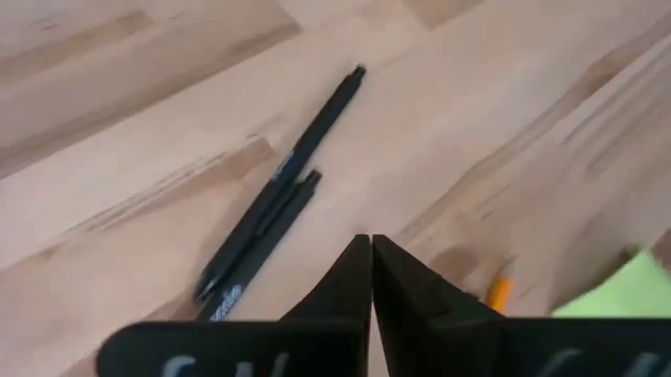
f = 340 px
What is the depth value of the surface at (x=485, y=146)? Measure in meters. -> 0.198 meters
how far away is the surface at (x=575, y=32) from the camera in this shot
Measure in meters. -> 0.240 meters
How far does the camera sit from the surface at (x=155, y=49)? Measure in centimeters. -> 18.1 centimeters
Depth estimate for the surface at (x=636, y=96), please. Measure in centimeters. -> 23.1 centimeters
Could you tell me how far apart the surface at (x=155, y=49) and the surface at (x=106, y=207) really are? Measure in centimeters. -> 8.8 centimeters
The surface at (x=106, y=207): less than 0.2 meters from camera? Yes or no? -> yes
